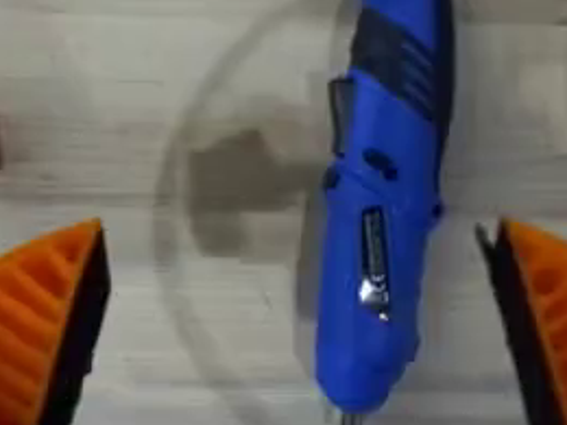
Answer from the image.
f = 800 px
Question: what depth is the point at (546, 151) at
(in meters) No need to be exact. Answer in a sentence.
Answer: The point at (546, 151) lies at roughly 0.38 meters from the camera.

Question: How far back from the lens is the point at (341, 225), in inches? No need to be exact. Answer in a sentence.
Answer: The point at (341, 225) lies at roughly 14 inches from the camera.

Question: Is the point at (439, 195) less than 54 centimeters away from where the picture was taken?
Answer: Yes.

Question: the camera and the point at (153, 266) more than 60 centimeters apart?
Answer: No.

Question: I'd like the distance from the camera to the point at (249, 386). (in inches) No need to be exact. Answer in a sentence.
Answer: Relative to the camera, the point at (249, 386) sits at a depth of 16 inches.

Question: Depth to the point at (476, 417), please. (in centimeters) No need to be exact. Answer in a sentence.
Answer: The point at (476, 417) sits 40 centimeters from the camera.

